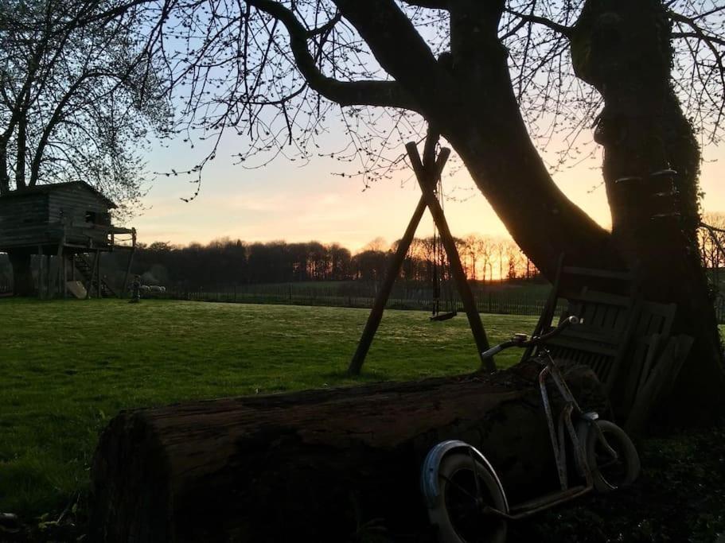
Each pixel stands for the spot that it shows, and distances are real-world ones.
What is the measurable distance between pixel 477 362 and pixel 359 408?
29.1ft

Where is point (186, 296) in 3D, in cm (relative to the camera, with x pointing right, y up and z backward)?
(-1426, -200, -4522)

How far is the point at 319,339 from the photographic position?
675 inches

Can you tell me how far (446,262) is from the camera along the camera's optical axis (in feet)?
30.6

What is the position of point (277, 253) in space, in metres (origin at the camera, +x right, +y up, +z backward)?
(-11.95, 2.57, -78.25)

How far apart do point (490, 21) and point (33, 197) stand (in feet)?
122

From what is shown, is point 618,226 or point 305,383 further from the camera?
point 305,383

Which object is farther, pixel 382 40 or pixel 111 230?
pixel 111 230

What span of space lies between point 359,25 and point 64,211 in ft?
120

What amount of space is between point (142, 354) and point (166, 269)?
61.3 meters

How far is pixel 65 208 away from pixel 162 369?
3141 centimetres

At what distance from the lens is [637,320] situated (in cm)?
579

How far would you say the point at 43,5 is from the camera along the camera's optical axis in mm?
9125

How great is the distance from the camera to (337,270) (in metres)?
77.1

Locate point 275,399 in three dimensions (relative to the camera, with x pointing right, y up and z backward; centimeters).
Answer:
(-55, -81, -354)

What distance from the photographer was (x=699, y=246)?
20.2 ft

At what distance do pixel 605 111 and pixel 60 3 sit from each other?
7.61 m

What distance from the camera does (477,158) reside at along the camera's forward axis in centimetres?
601

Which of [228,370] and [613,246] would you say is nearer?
[613,246]

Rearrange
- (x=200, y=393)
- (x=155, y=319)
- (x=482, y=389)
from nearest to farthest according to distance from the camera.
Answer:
(x=482, y=389) < (x=200, y=393) < (x=155, y=319)

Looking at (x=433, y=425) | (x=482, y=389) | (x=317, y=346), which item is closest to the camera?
(x=433, y=425)

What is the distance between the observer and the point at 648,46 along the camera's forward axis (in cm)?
607

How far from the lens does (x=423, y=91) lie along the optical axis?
594 cm
